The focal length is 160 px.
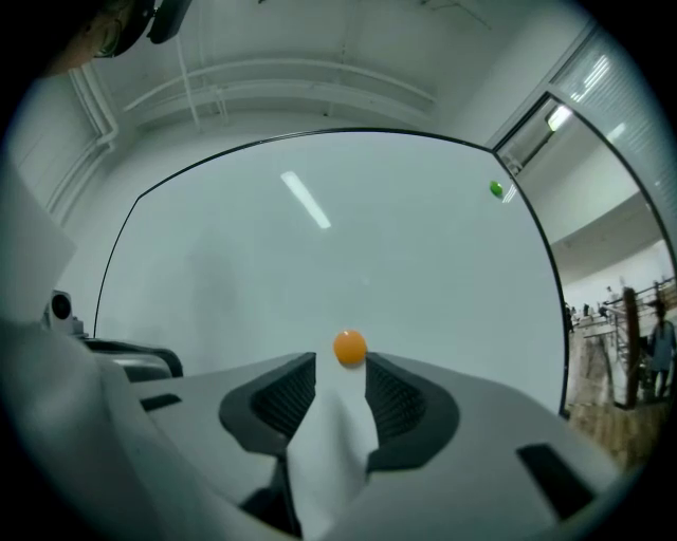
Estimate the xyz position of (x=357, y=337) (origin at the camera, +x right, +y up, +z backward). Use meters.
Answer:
(0.016, -0.061, -0.141)

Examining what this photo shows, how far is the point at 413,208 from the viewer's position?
0.616 ft

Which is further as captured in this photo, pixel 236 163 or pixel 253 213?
pixel 236 163

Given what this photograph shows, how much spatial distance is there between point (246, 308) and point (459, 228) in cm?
27.4

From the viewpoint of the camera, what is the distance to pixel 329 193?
203mm

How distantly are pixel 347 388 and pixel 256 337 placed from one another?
103 millimetres

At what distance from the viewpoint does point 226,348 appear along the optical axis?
14.3 cm

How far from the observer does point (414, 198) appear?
194 mm

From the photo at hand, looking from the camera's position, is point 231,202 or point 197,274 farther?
point 231,202

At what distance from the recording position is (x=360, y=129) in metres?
0.267

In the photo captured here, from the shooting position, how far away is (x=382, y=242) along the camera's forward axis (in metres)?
0.174

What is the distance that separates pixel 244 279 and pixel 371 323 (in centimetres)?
14.8

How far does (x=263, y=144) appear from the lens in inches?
10.74

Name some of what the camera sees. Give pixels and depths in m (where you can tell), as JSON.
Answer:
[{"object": "green magnet", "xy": [496, 191]}, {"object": "orange magnet", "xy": [349, 348], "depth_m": 0.137}]

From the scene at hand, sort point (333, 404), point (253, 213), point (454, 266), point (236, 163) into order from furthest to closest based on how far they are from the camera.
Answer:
point (236, 163)
point (253, 213)
point (454, 266)
point (333, 404)

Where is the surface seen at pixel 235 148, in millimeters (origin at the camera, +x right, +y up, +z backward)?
(-251, 296, -284)

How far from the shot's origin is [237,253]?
0.594 ft

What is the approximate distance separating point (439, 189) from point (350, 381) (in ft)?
0.887
